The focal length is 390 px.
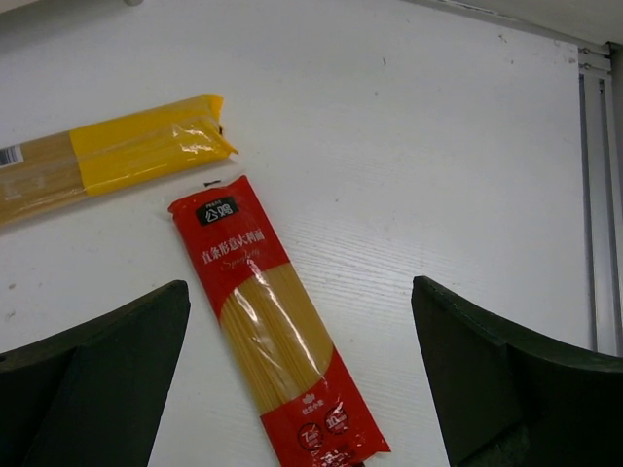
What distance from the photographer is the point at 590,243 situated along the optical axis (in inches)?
16.89

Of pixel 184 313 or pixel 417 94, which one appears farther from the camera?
pixel 417 94

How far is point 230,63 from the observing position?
0.463 metres

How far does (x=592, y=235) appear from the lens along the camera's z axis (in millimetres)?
433

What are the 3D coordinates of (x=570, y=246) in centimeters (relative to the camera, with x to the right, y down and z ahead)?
(28.6, 1.1, 42.4)

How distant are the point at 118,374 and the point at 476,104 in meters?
0.499

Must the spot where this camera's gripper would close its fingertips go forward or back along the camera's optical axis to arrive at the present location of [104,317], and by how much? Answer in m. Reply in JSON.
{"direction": "back", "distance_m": 0.045}

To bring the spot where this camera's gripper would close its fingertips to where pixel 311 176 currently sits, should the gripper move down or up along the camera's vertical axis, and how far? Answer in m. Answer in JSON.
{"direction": "up", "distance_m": 0.085}

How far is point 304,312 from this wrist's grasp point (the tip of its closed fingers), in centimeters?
20.7

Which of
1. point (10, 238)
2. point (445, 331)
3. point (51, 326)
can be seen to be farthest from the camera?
point (10, 238)

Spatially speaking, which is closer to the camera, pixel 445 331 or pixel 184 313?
pixel 445 331

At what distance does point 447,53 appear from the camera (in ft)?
1.645

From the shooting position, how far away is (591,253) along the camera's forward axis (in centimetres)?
42.5

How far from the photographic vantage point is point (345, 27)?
19.67 inches

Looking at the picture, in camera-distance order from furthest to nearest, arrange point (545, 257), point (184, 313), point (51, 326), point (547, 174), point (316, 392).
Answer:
point (547, 174), point (545, 257), point (51, 326), point (316, 392), point (184, 313)

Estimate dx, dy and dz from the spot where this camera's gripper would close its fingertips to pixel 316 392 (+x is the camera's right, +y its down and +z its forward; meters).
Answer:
(0.008, 0.112, 0.173)

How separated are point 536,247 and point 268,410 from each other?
32.8cm

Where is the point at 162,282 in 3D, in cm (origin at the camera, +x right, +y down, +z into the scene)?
(-14.6, 4.4, 36.9)

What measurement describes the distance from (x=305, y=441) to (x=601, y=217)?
0.412m

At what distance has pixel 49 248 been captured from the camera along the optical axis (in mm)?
370

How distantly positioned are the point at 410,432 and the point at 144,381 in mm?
304

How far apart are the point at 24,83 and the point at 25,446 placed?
501 mm

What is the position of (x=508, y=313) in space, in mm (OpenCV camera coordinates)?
(200, 79, 391)

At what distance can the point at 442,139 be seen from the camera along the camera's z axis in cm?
45.4

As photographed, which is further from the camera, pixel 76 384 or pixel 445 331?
pixel 445 331

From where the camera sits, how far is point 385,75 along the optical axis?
1.572 ft

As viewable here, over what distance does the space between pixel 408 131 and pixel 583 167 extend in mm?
220
